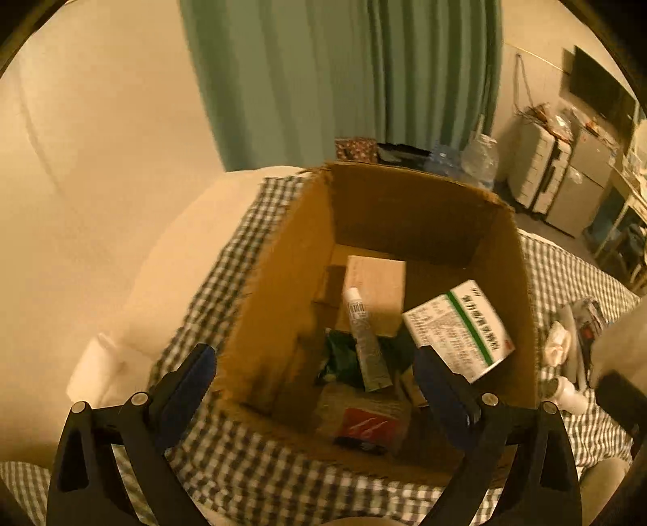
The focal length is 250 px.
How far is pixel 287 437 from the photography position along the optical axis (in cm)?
12.8

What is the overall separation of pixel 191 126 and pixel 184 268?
0.271m

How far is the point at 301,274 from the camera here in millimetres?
258

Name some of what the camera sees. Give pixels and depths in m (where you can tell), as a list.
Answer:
- white tube (366, 340): 0.234 m
- green-striped white carton (460, 327): 0.157 m
- open cardboard box (283, 283): 0.221 m
- tan flat packet (377, 291): 0.277 m
- small white bottle (566, 394)

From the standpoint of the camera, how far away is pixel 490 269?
0.220 metres

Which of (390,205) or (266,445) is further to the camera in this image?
(390,205)

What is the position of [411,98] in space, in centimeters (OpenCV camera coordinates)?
(69.6, -127.0, 132.9)

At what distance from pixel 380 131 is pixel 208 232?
1.717m

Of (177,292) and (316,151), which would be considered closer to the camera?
(177,292)

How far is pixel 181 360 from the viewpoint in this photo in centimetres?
27.2

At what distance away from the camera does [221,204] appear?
16.97 inches

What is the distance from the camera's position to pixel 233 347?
15.3cm

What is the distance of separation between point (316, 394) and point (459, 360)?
0.159 m

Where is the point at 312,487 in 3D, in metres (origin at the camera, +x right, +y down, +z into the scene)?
(-0.001, 0.212, 0.185)

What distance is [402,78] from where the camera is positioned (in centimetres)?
123.7

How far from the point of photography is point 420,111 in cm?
137.8

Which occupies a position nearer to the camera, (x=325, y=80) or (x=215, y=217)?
(x=215, y=217)
